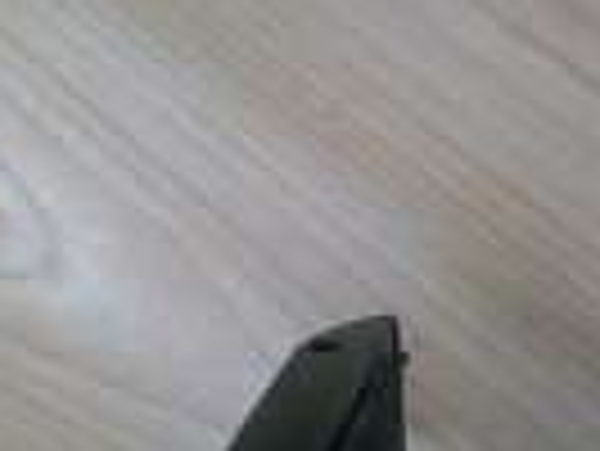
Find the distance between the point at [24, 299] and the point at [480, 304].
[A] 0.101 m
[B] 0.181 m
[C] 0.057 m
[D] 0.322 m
C
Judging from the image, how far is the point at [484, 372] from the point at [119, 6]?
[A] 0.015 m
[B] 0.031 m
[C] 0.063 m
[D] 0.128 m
C
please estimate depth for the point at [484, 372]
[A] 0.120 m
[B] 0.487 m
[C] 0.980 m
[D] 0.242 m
A
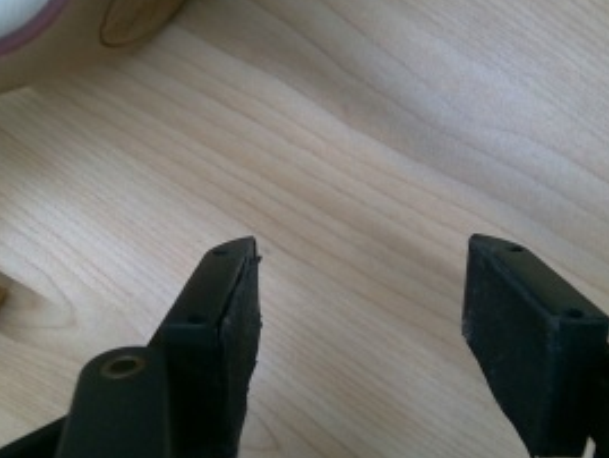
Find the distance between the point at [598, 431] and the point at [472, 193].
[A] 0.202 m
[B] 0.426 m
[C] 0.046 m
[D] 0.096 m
D
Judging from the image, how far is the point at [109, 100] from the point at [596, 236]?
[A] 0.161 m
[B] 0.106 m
A
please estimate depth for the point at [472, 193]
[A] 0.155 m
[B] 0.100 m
A
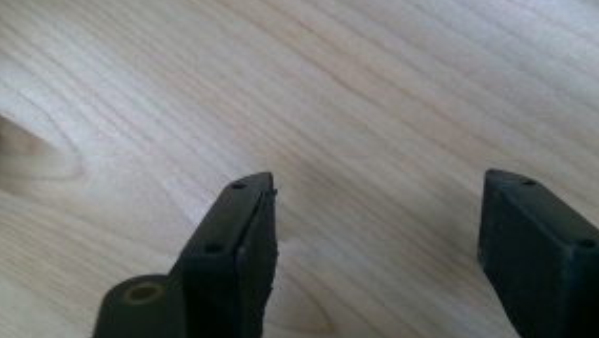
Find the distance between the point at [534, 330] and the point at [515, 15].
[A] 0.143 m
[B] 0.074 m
B
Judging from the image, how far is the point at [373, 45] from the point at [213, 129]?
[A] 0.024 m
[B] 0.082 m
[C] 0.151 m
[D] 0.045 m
D
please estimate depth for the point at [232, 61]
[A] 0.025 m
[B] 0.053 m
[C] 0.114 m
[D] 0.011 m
C
